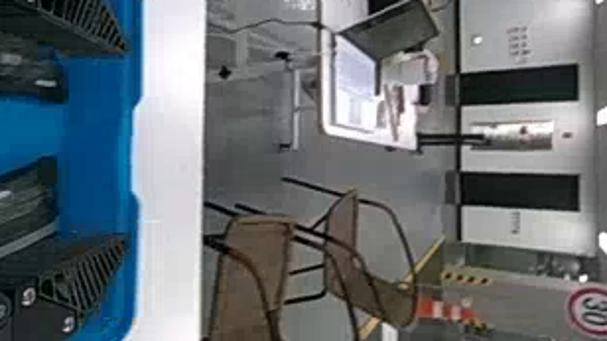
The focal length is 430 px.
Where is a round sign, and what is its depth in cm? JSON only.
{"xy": [598, 310], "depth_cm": 370.0}
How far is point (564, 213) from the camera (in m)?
7.74
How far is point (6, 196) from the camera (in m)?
0.31
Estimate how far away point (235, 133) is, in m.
2.04
